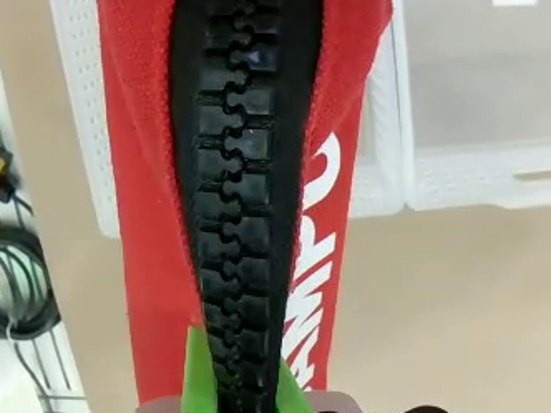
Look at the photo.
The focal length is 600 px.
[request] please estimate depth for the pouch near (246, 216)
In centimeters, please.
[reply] Looks like 10.1 cm.
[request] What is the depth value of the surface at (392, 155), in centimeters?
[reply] 39.2 cm, roughly.
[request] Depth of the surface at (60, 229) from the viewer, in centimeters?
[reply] Roughly 49.8 cm from the viewpoint.
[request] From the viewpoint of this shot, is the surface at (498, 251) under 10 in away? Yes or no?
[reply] no
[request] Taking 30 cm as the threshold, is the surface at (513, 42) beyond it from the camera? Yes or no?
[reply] yes
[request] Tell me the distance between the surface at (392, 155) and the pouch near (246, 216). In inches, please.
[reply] I'd say 12.0 in.
